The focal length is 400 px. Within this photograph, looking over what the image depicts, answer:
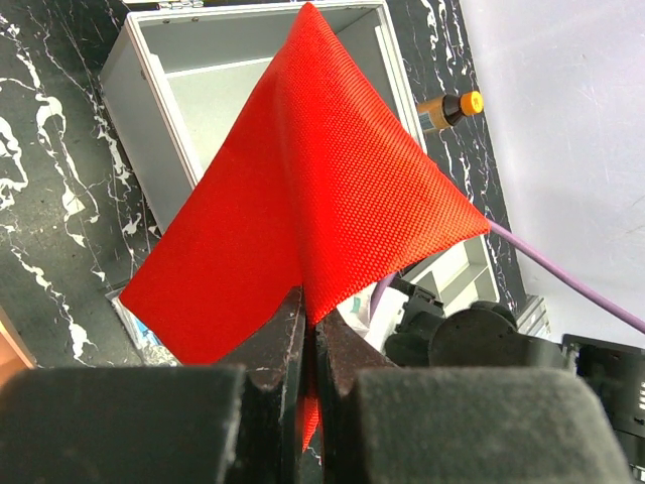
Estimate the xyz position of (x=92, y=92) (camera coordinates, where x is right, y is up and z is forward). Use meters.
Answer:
(-0.187, 0.128, 0.328)

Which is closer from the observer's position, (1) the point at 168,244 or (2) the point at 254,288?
(2) the point at 254,288

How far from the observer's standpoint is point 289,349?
8.8 centimetres

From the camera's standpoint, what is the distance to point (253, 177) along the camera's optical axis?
169 mm

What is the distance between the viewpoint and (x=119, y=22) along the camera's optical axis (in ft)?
1.123

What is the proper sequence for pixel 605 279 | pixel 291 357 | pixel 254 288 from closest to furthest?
pixel 291 357, pixel 254 288, pixel 605 279

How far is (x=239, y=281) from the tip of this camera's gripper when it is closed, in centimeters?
3.7

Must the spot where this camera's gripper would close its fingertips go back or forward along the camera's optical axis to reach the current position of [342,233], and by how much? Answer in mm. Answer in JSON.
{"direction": "back", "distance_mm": 30}

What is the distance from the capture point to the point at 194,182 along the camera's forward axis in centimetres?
26.6

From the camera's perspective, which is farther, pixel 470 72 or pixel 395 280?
pixel 470 72

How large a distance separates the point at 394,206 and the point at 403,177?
1.1 cm

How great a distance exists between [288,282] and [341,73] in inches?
3.22

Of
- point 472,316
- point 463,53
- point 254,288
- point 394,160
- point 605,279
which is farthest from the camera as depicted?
point 605,279

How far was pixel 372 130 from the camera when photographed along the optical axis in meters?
0.133

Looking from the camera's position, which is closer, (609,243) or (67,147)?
(67,147)

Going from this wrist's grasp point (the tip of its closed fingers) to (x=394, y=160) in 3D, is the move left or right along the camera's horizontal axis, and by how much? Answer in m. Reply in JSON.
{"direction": "right", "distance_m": 0.027}

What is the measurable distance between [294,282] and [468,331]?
0.487 ft

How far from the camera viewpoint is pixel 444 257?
630mm

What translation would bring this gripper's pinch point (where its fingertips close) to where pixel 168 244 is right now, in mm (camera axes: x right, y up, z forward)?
(-70, 19, 44)

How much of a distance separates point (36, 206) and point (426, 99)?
0.535 meters

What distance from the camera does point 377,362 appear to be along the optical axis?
0.080 metres

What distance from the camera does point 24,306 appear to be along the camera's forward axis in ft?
0.972

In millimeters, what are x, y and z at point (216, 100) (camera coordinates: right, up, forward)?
(-99, 144, 393)

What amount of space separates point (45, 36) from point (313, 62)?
28.3 centimetres

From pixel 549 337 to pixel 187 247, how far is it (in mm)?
906

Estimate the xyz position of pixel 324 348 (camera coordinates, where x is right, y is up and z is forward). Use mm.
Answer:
(2, -23, 89)

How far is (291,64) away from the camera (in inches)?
5.97
